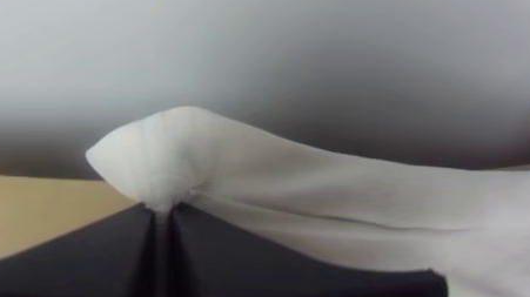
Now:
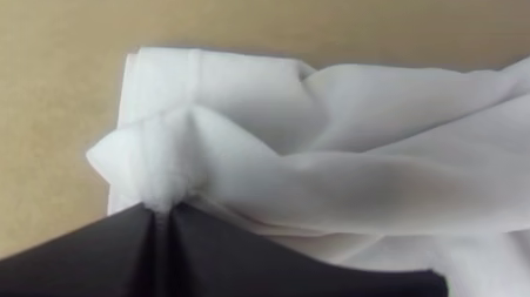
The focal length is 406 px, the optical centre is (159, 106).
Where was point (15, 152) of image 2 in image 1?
out of view
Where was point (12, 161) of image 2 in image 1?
out of view
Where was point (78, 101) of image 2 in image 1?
out of view
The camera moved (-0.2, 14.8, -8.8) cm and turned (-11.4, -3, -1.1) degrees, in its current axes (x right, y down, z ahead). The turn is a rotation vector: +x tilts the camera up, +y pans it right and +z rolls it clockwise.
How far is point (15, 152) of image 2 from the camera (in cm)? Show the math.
Match in image 1: out of view, so can't triangulate
Depth ≈ 16.4 cm
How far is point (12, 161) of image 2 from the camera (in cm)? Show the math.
Match in image 1: out of view, so can't triangulate
Depth ≈ 16.1 cm
